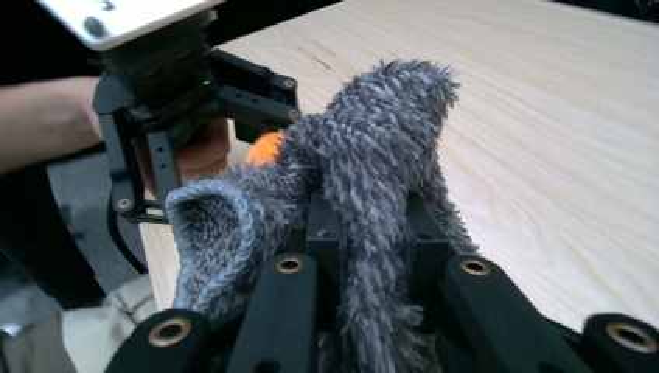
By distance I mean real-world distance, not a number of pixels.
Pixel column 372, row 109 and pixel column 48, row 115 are 29.8 cm apart.
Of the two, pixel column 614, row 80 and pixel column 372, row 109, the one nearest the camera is pixel column 372, row 109.
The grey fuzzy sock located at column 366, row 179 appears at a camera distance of 8.1 cm.
